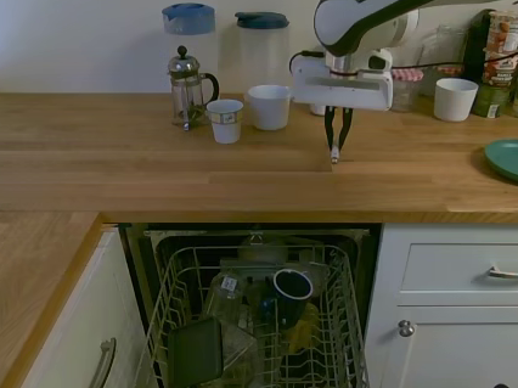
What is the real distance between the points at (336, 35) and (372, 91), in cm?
21.0
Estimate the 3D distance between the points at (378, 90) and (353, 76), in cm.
5.8
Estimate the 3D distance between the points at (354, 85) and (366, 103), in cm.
4.2
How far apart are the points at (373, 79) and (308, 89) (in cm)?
12.6
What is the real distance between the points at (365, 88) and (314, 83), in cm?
9.8
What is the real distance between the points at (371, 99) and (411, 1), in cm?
29.8
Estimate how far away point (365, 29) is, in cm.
70.6
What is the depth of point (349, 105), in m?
0.947
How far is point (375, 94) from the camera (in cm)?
92.5
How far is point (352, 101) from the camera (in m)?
0.941
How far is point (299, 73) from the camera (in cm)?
92.5
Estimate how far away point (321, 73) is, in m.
0.919
